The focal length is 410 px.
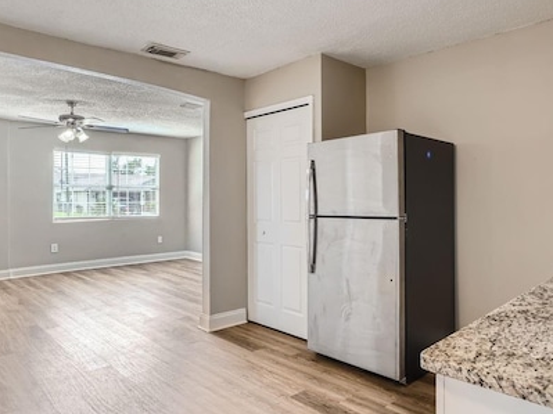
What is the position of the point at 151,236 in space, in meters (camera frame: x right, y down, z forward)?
(-2.35, 0.54, 8.10)

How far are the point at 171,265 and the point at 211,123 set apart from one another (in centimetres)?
434

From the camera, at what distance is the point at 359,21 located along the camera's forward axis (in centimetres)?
270

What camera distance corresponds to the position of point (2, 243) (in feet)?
21.4

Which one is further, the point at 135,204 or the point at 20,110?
the point at 135,204

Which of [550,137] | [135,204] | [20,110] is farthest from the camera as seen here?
[135,204]

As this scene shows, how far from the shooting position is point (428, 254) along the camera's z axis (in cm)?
284

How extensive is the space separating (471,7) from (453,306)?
2104 millimetres

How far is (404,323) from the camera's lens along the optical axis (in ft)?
8.66

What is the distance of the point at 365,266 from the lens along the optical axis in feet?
9.22

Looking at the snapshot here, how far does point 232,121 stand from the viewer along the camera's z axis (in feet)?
13.4

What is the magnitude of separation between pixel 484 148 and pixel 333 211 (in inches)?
47.6

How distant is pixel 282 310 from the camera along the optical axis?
382 centimetres

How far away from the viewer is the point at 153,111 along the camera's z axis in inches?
226

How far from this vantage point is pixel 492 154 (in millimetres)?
2876

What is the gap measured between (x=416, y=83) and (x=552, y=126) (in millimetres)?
1106

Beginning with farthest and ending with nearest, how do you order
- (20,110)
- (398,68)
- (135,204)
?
1. (135,204)
2. (20,110)
3. (398,68)

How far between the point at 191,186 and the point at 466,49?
6.29 metres

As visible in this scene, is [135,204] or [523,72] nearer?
[523,72]

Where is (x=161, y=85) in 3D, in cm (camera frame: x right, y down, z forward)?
(-100, -108, 368)

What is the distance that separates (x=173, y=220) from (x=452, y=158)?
20.7 ft

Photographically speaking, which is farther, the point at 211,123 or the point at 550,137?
the point at 211,123

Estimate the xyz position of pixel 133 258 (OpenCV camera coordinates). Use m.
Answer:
(-2.60, 0.93, 7.84)
